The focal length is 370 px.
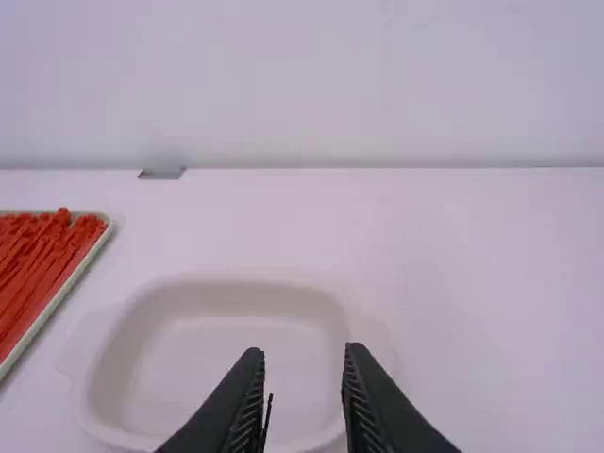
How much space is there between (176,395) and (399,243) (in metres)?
0.267

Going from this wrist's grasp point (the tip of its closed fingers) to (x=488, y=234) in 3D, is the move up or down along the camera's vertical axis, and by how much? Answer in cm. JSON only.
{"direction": "up", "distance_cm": 3.1}

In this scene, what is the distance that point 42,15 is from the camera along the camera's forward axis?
1.509 feet

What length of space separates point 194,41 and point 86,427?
1.444ft

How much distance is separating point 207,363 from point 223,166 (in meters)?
0.354

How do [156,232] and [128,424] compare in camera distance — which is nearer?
[128,424]

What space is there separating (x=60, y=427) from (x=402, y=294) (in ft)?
0.964

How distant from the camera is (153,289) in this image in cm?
31.4

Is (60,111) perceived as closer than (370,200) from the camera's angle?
No

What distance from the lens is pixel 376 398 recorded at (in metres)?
0.065

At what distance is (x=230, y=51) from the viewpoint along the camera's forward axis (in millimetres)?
477

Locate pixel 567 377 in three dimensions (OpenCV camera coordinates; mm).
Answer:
(203, 113, 282)

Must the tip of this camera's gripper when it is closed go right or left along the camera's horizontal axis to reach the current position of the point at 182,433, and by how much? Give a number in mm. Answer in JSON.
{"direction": "left", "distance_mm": 19}

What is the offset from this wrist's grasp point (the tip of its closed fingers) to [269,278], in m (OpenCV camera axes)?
(-0.030, 0.007, 0.229)

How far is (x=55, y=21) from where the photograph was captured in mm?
463

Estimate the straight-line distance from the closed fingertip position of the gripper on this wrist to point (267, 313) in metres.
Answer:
0.240

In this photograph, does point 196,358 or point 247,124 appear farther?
point 247,124

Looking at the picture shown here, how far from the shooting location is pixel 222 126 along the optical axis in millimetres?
540

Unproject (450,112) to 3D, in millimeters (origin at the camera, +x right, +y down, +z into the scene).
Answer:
(206, -165, 516)

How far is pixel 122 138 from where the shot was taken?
1.823 ft

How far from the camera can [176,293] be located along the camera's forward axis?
322 mm

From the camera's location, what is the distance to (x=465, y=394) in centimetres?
27.3

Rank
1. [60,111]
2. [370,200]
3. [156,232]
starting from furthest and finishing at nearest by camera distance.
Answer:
[60,111], [370,200], [156,232]

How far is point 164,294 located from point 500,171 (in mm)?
479

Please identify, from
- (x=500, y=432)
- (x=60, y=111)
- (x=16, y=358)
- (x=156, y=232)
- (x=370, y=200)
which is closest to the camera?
(x=500, y=432)

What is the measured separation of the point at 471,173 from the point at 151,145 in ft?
1.565

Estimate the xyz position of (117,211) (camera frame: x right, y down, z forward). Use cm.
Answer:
(-24.0, -2.4, 47.5)
